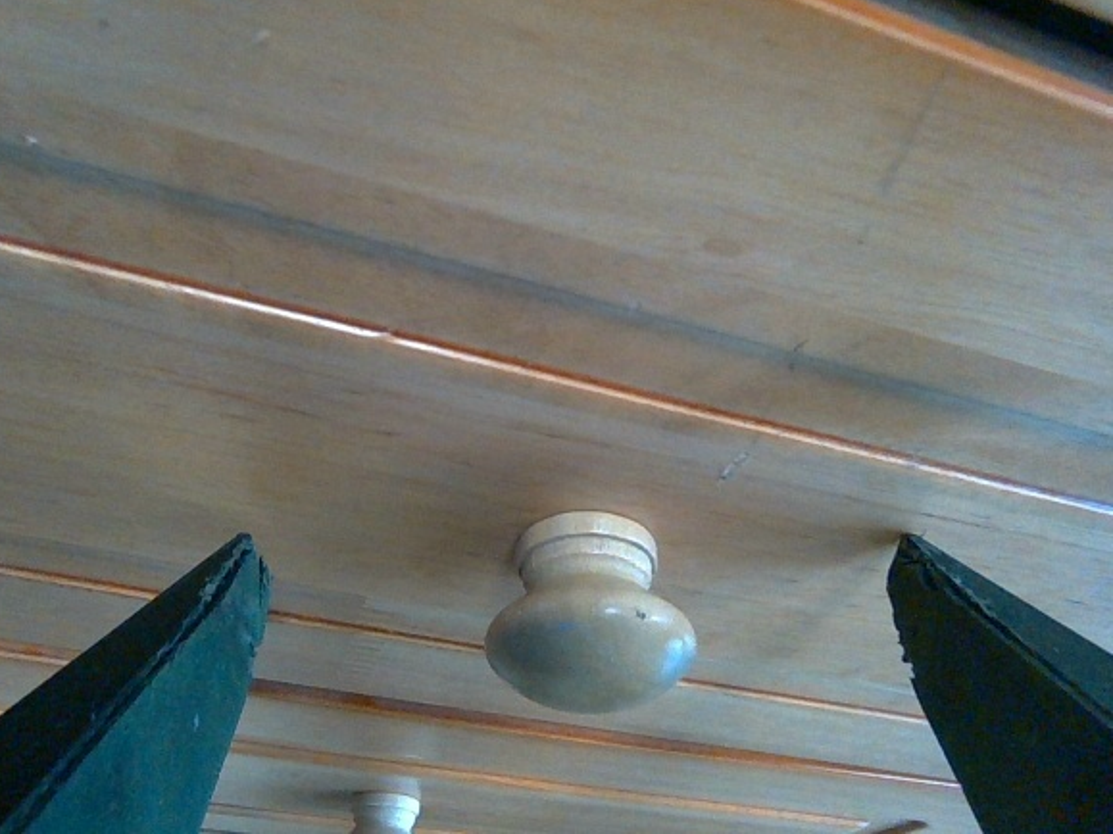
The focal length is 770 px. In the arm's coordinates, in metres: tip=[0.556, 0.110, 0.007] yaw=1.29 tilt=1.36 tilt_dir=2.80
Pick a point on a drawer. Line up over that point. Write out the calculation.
Drawer: pixel (172, 431)
Where the gripper would land: (558, 553)
Error right in the image ~ -0.049 m
Error up in the image ~ 0.001 m
Image right, in the arm's axes = (cos(yaw), sin(yaw)) = (cos(1.29), sin(1.29)) = (0.277, 0.961)
Image up, in the arm's axes = (-sin(yaw), cos(yaw)) = (-0.961, 0.277)
Move = error right * image right + error up * image up = -0.049 * (0.277, 0.961) + 0.001 * (-0.961, 0.277) = (-0.015, -0.047) m
Target = tip + move = (0.556, 0.110) + (-0.015, -0.047) = (0.541, 0.063) m
Distance to move = sqrt((-0.015)**2 + (-0.047)**2) = 0.049 m
Lined up before moving (within 0.02 m)? 0.049 >= 0.02, so no
